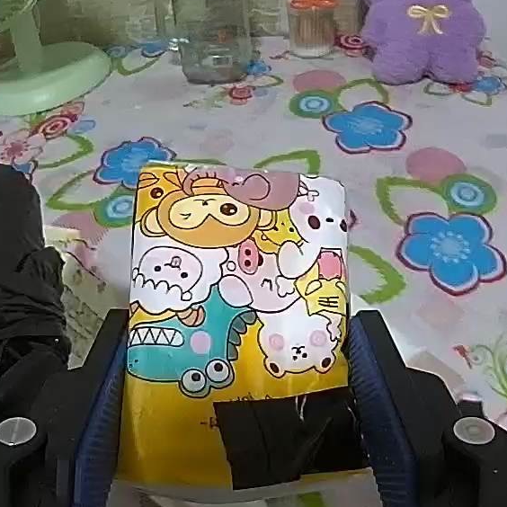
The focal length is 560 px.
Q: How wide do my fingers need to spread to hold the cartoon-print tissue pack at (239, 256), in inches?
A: roughly 1.7 inches
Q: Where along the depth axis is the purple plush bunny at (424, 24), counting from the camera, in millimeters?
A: Somewhere near 541 millimeters.
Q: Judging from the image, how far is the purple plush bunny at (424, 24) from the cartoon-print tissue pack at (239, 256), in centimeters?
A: Looks like 49.9 centimeters.
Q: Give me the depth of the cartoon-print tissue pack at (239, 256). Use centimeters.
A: Roughly 11.8 centimeters from the viewpoint.
